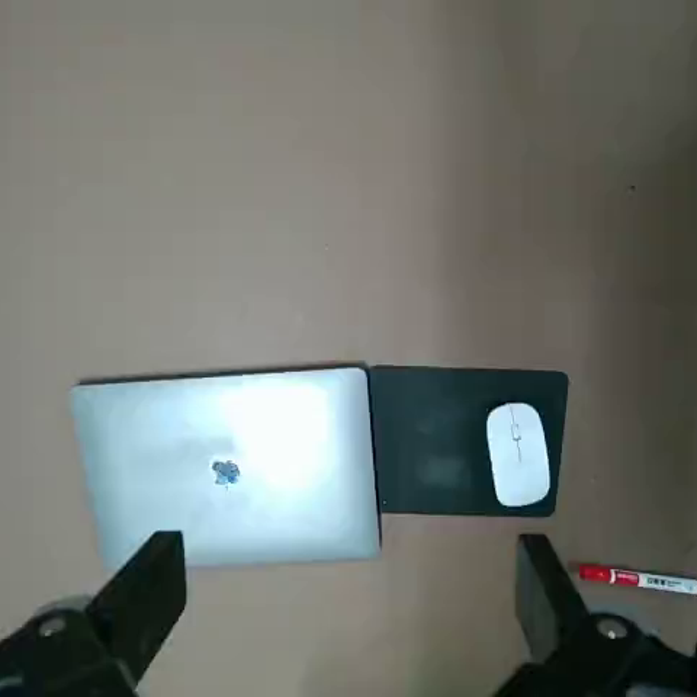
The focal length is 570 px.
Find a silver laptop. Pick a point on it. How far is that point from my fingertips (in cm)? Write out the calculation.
Where the fingertips would meet: at (354, 539), depth ≈ 15.6 cm
Silver laptop: at (247, 463), depth ≈ 58.7 cm
Ahead = object depth − fingertip depth = 58.7 − 15.6 = 43.1 cm
Right of the fingertips ≈ -13.4 cm
Down from the fingertips ≈ 6.1 cm
Total distance = √(ahead² + right² + down²) = √(43.1² + (-13.4)² + 6.1²) = 45.5 cm
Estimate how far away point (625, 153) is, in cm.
53.9
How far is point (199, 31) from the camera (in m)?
0.52
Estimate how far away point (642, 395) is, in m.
0.59
